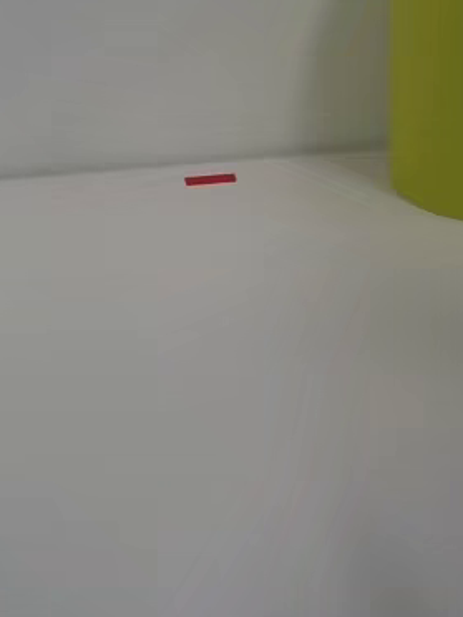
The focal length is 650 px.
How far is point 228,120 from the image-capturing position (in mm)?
599

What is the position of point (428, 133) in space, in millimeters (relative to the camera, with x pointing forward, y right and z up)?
(488, 150, 134)

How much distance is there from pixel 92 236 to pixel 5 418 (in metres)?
0.201

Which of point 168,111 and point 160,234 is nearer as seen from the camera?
point 160,234

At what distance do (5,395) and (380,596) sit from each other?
0.211m

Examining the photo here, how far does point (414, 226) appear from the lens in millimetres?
501

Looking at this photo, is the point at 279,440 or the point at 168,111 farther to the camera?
the point at 168,111

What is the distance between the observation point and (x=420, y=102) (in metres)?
0.481

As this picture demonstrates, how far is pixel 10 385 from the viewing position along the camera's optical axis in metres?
0.352

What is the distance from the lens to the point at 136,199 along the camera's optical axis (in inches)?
21.75

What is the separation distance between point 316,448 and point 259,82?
38.6cm

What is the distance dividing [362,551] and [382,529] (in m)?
0.014

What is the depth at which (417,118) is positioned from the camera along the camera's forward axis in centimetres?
49.3

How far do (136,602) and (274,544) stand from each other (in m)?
0.056

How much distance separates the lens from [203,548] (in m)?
0.260

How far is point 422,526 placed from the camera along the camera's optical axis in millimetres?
266

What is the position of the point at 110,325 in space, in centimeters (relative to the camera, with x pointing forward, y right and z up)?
(39.9, -7.4, -1.0)

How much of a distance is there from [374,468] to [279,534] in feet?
0.187

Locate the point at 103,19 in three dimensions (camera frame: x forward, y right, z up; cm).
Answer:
(53.0, -10.7, 24.2)

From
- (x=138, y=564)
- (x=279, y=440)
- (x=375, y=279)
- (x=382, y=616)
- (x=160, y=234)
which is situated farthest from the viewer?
(x=160, y=234)

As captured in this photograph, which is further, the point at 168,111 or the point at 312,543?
the point at 168,111

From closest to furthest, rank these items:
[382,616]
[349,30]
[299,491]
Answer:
[382,616] < [299,491] < [349,30]

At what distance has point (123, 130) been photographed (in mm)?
590
